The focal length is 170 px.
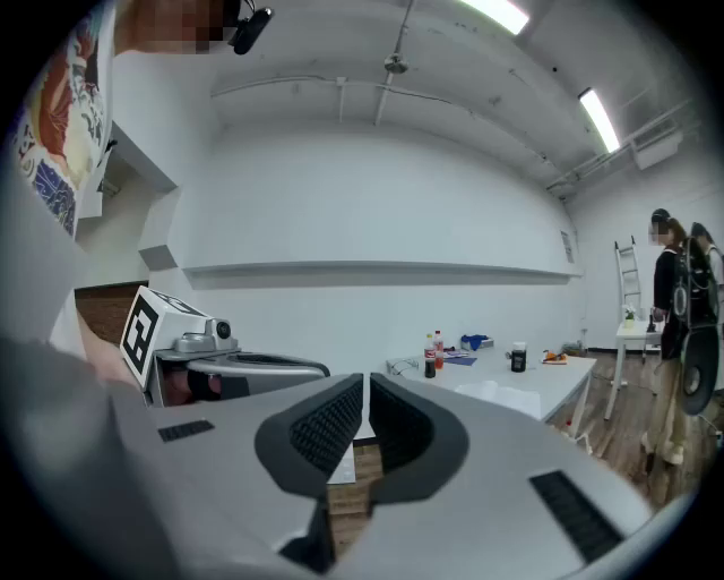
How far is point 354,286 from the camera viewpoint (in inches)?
53.79

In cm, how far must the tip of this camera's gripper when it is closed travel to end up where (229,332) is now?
13.7

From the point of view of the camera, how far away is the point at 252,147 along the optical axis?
4.044 ft

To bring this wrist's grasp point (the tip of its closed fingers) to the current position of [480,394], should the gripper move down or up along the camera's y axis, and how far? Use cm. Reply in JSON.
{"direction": "down", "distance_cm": 36.8}

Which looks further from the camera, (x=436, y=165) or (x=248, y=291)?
(x=436, y=165)

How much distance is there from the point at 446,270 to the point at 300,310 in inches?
52.58

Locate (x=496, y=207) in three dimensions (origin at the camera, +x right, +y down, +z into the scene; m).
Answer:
(1.525, -0.945, 1.568)

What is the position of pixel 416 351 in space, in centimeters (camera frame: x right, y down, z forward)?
(45.1, 51.9, 136.2)

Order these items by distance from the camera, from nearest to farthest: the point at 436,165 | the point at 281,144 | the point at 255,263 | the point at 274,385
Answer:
the point at 274,385 → the point at 255,263 → the point at 281,144 → the point at 436,165

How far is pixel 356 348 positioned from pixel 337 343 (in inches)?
6.08

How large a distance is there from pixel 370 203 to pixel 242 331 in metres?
1.477

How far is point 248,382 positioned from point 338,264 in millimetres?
1245

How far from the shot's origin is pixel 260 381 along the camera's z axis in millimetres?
92

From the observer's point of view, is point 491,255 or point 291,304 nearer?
point 291,304

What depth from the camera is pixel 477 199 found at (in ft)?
5.015

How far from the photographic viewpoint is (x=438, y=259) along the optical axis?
133.5 cm

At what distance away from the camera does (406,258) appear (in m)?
1.295

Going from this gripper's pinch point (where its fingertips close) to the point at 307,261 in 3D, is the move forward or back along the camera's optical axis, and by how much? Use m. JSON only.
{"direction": "forward", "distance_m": 1.084}

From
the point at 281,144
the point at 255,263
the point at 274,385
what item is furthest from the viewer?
the point at 281,144

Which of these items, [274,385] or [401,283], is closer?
[274,385]

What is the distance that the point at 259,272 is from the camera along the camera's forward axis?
1.279 metres

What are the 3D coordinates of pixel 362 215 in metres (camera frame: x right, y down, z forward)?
(-0.006, -0.587, 1.289)

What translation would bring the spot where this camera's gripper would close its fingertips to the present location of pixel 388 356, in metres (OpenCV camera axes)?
(0.211, 0.482, 1.219)

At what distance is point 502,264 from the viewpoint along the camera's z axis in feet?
4.781

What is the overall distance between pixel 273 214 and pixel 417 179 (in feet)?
4.368

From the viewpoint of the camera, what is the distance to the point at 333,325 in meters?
1.302

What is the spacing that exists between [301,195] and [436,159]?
4.839 ft
